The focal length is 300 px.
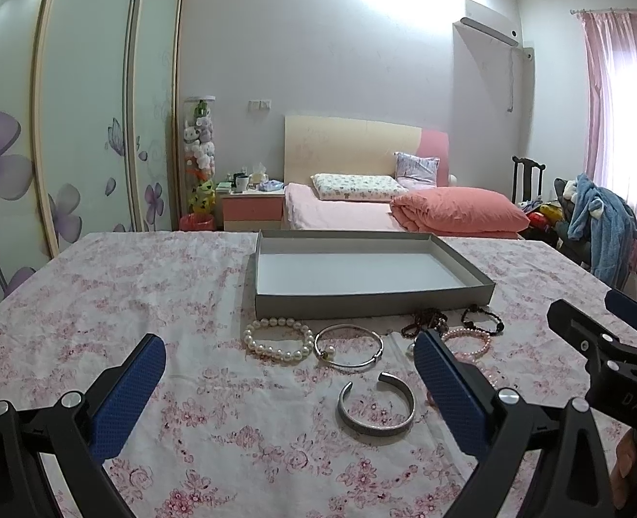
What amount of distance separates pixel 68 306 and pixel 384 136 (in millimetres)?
2467

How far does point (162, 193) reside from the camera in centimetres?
190.7

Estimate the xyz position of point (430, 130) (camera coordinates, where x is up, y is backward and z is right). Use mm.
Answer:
(1128, -2362, 1024)

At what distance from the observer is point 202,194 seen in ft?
6.881

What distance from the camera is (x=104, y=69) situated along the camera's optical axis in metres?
0.906

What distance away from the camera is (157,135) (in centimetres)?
170.5

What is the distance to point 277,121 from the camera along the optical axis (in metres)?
2.192

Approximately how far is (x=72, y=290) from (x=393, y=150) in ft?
8.108

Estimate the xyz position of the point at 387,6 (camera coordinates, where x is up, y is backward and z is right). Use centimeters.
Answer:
(220.1, -188.6, 67.7)

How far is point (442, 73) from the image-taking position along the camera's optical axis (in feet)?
7.253

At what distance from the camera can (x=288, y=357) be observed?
0.900 feet

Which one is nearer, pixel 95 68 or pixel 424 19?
pixel 95 68

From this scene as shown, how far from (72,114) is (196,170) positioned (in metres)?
1.310

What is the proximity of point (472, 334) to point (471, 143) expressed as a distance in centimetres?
283.7

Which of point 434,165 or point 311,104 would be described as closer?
point 311,104

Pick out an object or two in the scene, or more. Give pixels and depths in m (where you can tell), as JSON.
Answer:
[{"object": "floral tablecloth", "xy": [175, 302], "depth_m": 0.339}, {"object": "grey tray", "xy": [369, 307], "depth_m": 0.341}, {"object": "pearl bracelet", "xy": [279, 339]}, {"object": "open silver cuff", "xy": [376, 407], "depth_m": 0.230}]

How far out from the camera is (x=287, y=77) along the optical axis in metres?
2.060

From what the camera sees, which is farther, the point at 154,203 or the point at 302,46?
the point at 302,46
